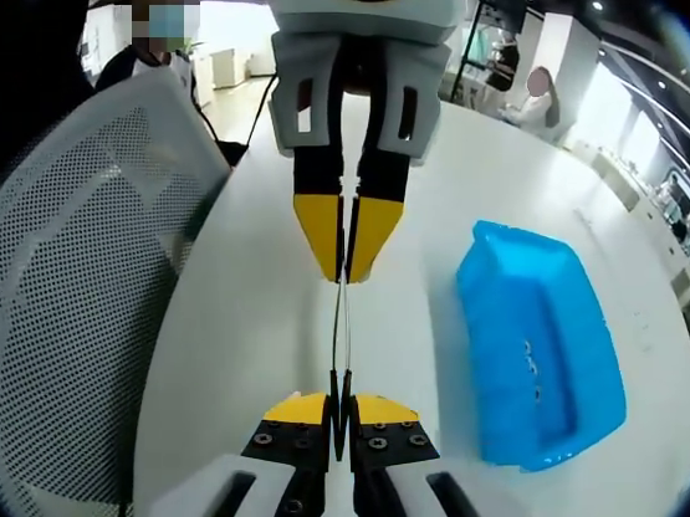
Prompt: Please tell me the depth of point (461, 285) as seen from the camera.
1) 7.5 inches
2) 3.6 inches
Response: 1

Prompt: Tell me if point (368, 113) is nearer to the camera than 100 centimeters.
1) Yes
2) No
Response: 1

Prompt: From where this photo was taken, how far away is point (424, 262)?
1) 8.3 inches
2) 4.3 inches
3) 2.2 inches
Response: 1

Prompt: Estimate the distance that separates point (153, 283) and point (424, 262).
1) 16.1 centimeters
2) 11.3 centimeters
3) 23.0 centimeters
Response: 3

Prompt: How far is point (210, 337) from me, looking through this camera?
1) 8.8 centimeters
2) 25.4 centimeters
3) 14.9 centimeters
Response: 3

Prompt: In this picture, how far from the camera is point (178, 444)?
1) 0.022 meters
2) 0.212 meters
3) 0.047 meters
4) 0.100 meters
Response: 4

